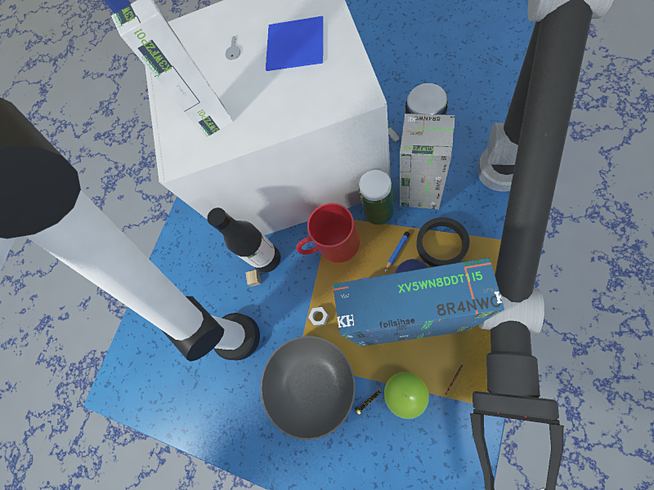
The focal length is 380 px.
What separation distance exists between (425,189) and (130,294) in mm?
501

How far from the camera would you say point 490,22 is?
2.839 feet

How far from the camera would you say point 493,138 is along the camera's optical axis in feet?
2.16

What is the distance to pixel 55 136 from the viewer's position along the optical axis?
2.10 metres

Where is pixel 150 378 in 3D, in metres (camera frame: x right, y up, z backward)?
(-0.352, -0.267, -0.750)

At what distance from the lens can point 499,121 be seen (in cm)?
78.4

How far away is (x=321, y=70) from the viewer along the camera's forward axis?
0.56 metres

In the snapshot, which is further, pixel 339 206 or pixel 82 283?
pixel 82 283

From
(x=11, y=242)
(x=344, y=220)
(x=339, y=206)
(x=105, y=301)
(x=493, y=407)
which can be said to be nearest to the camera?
(x=11, y=242)

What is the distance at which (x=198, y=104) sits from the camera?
0.50m

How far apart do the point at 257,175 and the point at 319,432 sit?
436mm

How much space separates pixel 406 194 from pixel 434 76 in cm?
33.1

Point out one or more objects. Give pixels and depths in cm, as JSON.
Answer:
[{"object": "tile", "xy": [295, 43], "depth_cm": 57.6}, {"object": "pen", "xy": [397, 250], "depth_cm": 72.6}, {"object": "bottle", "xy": [245, 241], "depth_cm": 63.1}, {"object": "block", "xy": [253, 278], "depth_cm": 75.4}]

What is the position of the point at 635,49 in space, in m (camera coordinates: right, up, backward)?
(1.328, 0.843, -1.614)

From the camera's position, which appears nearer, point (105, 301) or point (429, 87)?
point (429, 87)

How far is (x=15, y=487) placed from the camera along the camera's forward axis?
151.9 centimetres

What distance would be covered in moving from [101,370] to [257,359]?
1.106 feet

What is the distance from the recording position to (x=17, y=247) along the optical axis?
190.0 cm
